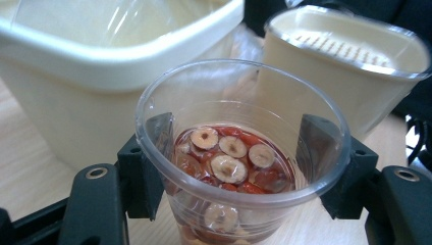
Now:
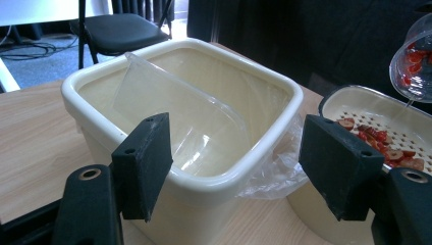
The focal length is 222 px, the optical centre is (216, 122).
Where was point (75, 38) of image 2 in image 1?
hidden
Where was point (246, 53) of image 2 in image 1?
hidden
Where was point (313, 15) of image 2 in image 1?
out of view
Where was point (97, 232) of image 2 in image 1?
on the gripper
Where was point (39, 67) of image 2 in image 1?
out of view
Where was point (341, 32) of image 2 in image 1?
out of view
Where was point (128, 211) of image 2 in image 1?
on the gripper
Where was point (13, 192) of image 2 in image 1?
out of view
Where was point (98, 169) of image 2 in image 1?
on the gripper
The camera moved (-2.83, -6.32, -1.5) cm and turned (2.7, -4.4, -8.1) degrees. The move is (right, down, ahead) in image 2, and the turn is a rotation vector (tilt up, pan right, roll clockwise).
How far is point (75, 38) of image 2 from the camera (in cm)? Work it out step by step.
Match in image 1: hidden, so can't triangulate
Depth by eye: about 183.6 cm
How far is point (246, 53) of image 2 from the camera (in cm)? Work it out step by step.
Match in image 1: hidden, so can't triangulate
Depth by eye: about 157.1 cm
